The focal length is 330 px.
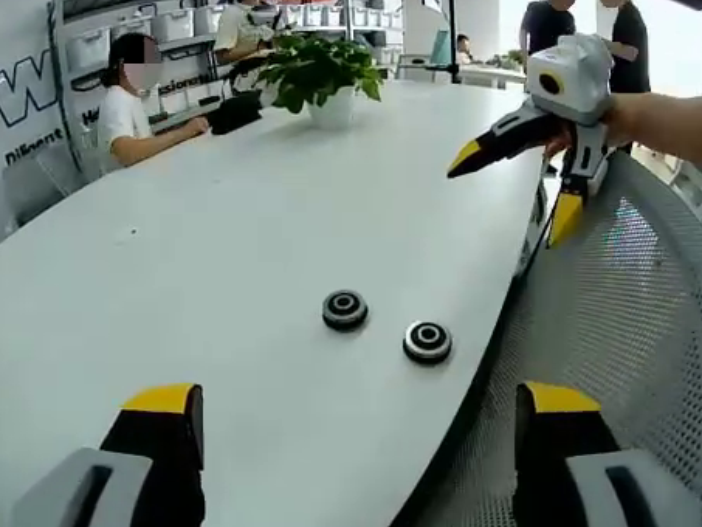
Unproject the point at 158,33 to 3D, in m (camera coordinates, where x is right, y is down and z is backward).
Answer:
(-1.360, -1.520, -1.542)

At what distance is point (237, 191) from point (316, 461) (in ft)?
1.775

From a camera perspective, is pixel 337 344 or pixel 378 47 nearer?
pixel 337 344

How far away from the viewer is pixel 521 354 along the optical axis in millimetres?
267

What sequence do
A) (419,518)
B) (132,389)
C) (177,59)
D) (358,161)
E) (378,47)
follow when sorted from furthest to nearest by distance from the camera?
(378,47) → (177,59) → (358,161) → (132,389) → (419,518)

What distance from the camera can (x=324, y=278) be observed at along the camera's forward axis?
0.388 m

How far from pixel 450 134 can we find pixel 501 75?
256.8cm

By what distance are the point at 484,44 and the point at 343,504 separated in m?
5.171

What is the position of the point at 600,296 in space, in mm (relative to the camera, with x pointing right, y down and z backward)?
(192, 30, -201)

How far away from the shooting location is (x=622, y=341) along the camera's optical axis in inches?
6.00

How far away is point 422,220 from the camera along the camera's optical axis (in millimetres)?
467

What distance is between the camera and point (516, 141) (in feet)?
0.953

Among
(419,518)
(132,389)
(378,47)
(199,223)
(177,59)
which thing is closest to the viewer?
(419,518)

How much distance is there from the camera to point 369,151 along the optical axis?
741 mm

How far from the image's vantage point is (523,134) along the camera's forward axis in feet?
0.932

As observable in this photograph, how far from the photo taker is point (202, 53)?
2294 mm

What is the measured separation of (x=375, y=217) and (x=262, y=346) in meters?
0.262

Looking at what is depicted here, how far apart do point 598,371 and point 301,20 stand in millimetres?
3380

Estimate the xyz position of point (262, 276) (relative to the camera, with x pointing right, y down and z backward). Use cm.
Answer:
(-11.0, 1.7, -40.0)

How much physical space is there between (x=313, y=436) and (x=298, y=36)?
993 mm

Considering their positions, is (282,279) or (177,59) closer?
(282,279)

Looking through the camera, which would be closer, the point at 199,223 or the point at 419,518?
the point at 419,518

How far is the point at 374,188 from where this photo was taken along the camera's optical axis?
0.571m
